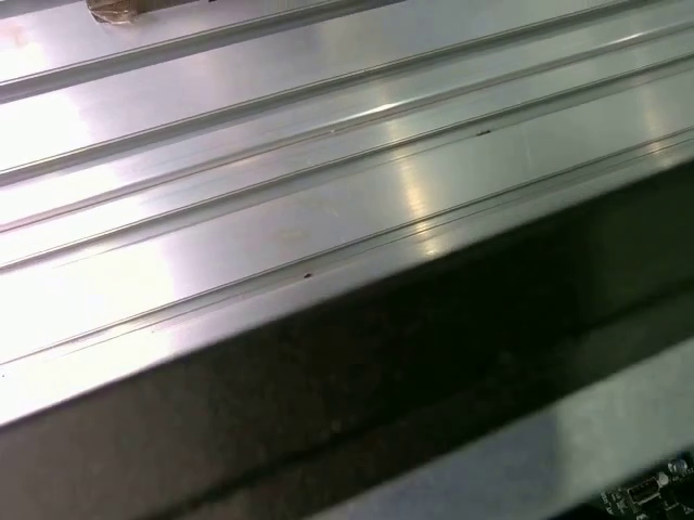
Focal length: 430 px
Taking depth into account, what's the distance between point (138, 69) and point (514, 166)? [cm] Don't use digits. eighteen centimetres
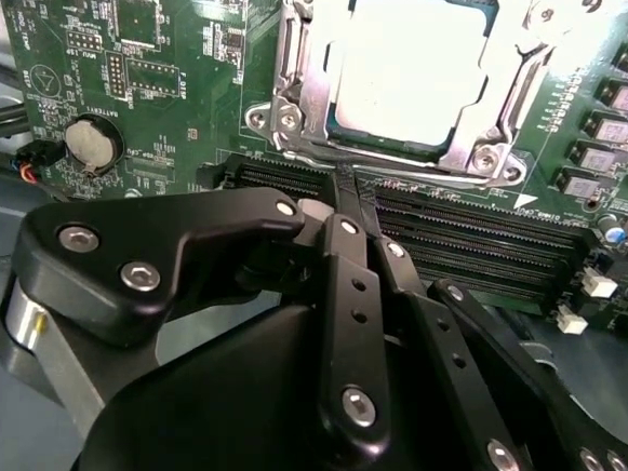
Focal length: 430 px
Taking depth into account, what's the distance between point (473, 340) and point (349, 283)? [cm] Don't use digits. four centimetres
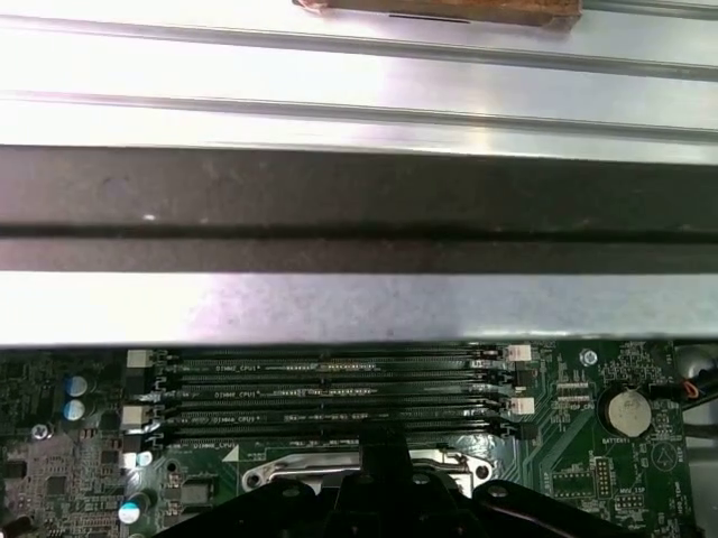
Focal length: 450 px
Taking depth into account, what's the distance between point (607, 396) and point (204, 35)? [cm] Don't use digits. twenty-six centimetres
